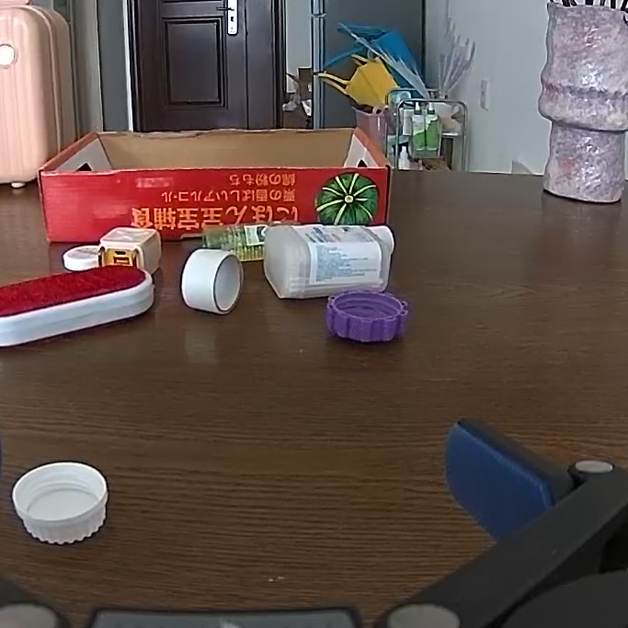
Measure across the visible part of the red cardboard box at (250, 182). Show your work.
Real size: about 32.4 cm
Opposite edges: (41, 189), (388, 178)
Size in the image = sqrt((388 - 41)^2 + (189 - 178)^2) = 347 px
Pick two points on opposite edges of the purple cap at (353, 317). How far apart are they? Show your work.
Real size: about 5.3 cm
Opposite edges: (325, 317), (406, 317)
Size in the image = 406 - 325 = 81 px
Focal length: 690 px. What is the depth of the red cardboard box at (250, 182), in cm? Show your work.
Depth = focal length * real size / size in the image = 690 * 32.4 / 347 = 64.4 cm
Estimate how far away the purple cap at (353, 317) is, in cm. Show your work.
Depth = focal length * real size / size in the image = 690 * 5.3 / 81 = 45.1 cm
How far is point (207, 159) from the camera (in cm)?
84.3
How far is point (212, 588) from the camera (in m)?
0.248
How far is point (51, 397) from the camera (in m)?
0.388
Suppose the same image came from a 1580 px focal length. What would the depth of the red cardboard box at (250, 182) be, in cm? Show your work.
Depth = focal length * real size / size in the image = 1580 * 32.4 / 347 = 147.5 cm
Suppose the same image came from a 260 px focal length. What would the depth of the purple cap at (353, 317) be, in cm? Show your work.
Depth = focal length * real size / size in the image = 260 * 5.3 / 81 = 17.0 cm
